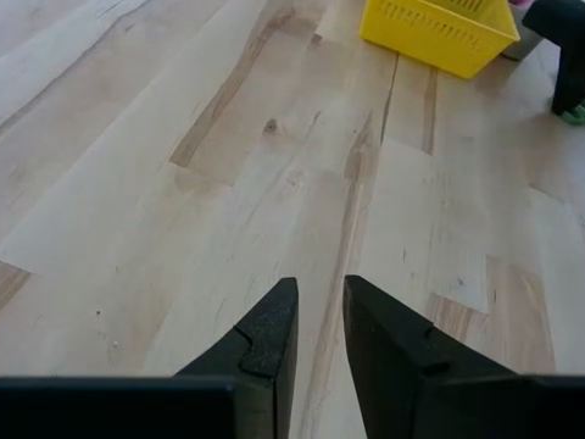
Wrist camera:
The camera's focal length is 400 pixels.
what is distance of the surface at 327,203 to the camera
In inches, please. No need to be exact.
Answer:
Approximately 10 inches.
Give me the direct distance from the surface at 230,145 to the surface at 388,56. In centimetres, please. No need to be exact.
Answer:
I'd say 22 centimetres.
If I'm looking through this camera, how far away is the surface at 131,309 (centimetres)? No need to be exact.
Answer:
It's about 18 centimetres away.
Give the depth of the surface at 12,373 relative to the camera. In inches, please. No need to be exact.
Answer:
The surface at 12,373 sits about 6 inches away.
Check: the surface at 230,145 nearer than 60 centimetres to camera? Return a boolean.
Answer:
True
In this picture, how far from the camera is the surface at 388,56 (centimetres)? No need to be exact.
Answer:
40 centimetres from the camera.
